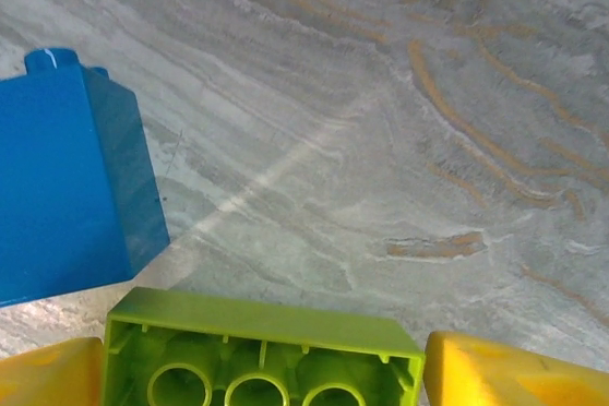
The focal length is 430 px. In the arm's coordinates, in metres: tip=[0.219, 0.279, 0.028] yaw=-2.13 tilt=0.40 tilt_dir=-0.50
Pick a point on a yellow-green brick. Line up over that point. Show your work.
Yellow-green brick: at (260, 331)
Going straight down, the gripper lands at: (266, 356)
Error right in the picture ≈ 0.000 m
Error up in the picture ≈ 0.008 m
Picture right, in the arm's axes = (cos(yaw), sin(yaw)) = (cos(-2.13), sin(-2.13)) = (-0.531, -0.848)
Picture up, in the arm's axes = (-sin(yaw), cos(yaw)) = (0.848, -0.531)
Move = error right · picture right + error up · picture up = 0.000 · (-0.531, -0.848) + 0.008 · (0.848, -0.531) = (0.007, -0.004) m
Goal = tip + move = (0.219, 0.279) + (0.007, -0.004) = (0.226, 0.275) m
Distance to move = √(0.007² + (-0.004)²) = 0.008 m
Lined up to begin with (within 0.02 m)? 0.008 < 0.02, so yes
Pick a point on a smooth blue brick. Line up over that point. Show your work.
Smooth blue brick: at (31, 194)
Going straight down, the gripper lands at: (266, 356)
Error right in the picture ≈ -0.039 m
Error up in the picture ≈ 0.037 m
Picture right, in the arm's axes = (cos(yaw), sin(yaw)) = (cos(-2.13), sin(-2.13)) = (-0.531, -0.848)
Picture up, in the arm's axes = (-sin(yaw), cos(yaw)) = (0.848, -0.531)
Move = error right · picture right + error up · picture up = -0.039 · (-0.531, -0.848) + 0.037 · (0.848, -0.531) = (0.052, 0.013) m
Goal = tip + move = (0.219, 0.279) + (0.052, 0.013) = (0.271, 0.292) m
Distance to move = √(0.052² + 0.013²) = 0.054 m
Lined up to begin with (within 0.02 m)? 0.054 ≥ 0.02, so no
